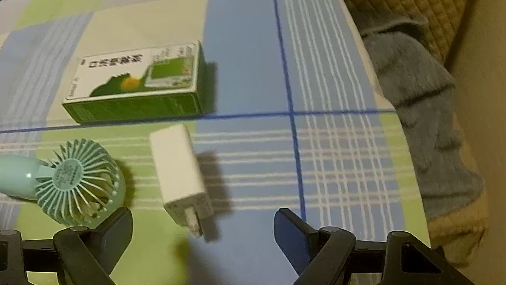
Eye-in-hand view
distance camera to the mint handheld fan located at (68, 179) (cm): 20.0
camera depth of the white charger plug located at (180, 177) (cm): 18.2
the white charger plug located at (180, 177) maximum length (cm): 7.3
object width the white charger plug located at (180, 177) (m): 0.026
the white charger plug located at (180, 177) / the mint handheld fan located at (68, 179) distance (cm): 8.1
